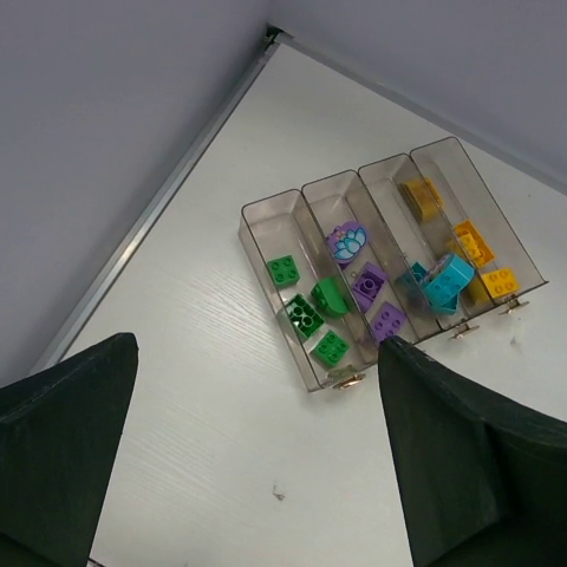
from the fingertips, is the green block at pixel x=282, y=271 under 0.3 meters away no
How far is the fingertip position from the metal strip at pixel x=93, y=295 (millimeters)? Looks like 446 millimeters.
